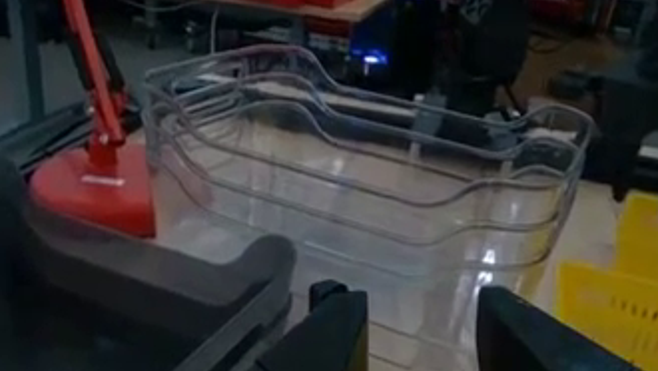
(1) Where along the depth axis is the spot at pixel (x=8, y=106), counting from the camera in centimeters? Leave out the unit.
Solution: 328.5
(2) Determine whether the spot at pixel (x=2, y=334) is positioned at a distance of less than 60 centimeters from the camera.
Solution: Yep
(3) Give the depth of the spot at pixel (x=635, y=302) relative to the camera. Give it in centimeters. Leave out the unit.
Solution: 41.7
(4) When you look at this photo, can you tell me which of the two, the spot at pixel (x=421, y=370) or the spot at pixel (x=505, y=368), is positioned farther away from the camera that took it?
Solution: spot at pixel (x=421, y=370)
